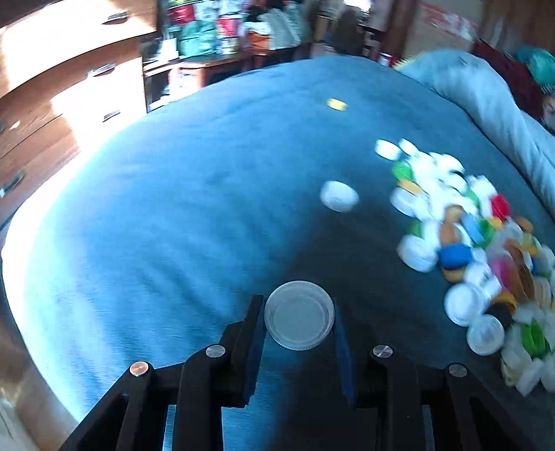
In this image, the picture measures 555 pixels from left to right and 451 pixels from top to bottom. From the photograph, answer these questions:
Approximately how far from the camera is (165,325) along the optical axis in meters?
0.13

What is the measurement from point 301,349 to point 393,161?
282 millimetres

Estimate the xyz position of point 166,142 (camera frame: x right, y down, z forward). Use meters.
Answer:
(-0.128, -0.095, 0.265)

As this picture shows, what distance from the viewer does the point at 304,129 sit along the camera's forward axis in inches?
12.86

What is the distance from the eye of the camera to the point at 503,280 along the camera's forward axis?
149 mm

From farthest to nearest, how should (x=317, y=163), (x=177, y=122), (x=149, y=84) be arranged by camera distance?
(x=149, y=84), (x=177, y=122), (x=317, y=163)

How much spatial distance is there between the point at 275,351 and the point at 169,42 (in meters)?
1.18

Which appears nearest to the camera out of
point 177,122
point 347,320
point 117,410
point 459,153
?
point 117,410

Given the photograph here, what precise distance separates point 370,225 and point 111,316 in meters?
0.21

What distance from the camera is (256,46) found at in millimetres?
1221

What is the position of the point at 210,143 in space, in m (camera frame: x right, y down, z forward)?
(-0.076, -0.093, 0.272)

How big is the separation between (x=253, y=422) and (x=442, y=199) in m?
0.25

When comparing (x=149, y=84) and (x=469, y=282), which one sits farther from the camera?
(x=149, y=84)

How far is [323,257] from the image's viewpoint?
0.594 feet

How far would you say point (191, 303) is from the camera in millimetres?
142

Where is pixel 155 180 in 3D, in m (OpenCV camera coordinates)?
(-0.114, -0.043, 0.217)

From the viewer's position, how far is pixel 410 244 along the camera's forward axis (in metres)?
0.18

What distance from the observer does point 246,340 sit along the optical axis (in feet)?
0.28

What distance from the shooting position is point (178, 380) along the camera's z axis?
0.07 metres

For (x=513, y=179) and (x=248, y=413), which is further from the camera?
(x=513, y=179)

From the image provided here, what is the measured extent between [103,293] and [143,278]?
3.1 centimetres

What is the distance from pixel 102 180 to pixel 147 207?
0.07 meters

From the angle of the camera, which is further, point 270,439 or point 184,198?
point 184,198
